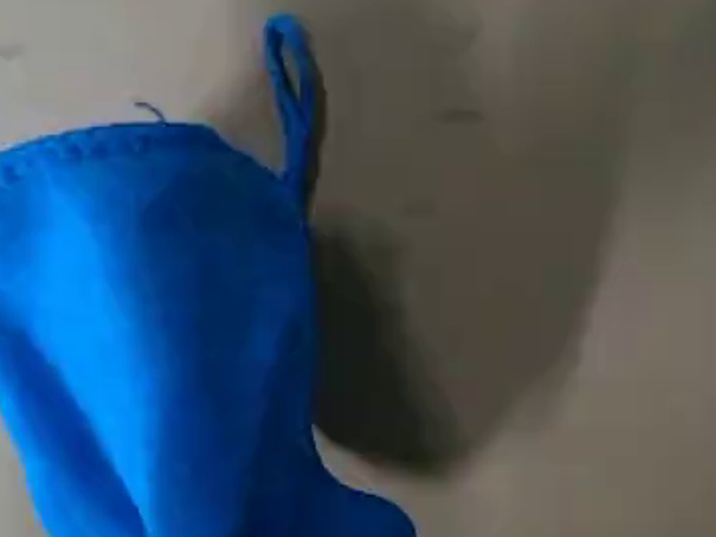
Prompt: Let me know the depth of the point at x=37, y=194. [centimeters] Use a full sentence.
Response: From the viewpoint of this photo, the point at x=37, y=194 is 12.9 centimetres away.

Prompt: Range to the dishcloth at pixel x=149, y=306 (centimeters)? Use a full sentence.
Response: Looking through the camera, the dishcloth at pixel x=149, y=306 is about 13.1 centimetres away.

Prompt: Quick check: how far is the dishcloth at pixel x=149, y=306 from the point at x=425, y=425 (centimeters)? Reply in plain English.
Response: Straight-line distance, the dishcloth at pixel x=149, y=306 to the point at x=425, y=425: 15.9 centimetres.

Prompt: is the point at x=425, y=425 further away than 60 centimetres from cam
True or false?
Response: False

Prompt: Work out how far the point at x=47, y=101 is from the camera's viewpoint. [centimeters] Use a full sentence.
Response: The depth of the point at x=47, y=101 is 20.7 centimetres.

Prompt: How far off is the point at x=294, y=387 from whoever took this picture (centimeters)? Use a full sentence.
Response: In camera coordinates, the point at x=294, y=387 has a depth of 15.2 centimetres.

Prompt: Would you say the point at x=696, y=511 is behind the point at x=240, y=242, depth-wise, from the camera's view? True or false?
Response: True

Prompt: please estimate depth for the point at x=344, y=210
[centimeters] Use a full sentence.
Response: The estimated depth of the point at x=344, y=210 from the camera is 23.2 centimetres.

